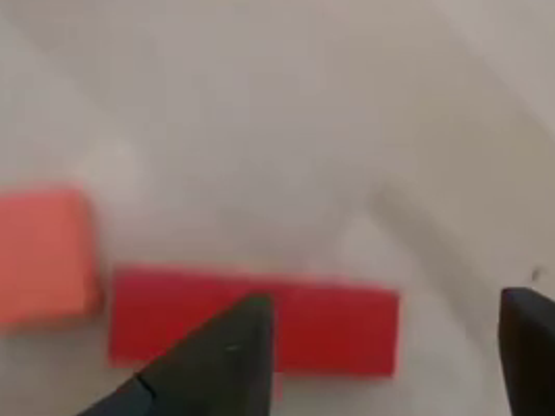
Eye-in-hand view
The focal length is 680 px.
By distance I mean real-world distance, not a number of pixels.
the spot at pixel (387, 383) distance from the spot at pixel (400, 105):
83 mm
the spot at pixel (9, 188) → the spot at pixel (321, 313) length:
91 mm
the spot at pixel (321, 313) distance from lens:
181 mm
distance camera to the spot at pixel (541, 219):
207 mm
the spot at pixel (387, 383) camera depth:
196 mm
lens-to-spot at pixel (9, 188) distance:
187 mm
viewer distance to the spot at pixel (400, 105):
205 mm
